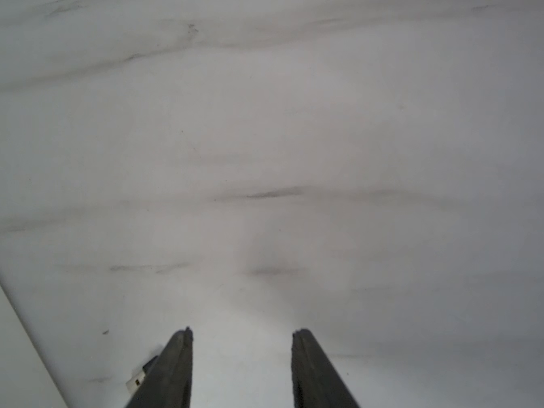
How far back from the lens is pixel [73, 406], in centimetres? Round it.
Roughly 13 centimetres.
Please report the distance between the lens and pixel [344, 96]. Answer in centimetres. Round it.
Roughly 14 centimetres.
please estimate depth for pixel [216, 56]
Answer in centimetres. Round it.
Roughly 15 centimetres.
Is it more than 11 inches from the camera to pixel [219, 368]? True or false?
False.
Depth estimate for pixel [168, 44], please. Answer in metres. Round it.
Roughly 0.16 metres.
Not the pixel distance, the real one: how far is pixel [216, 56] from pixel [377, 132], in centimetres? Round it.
Roughly 10 centimetres.
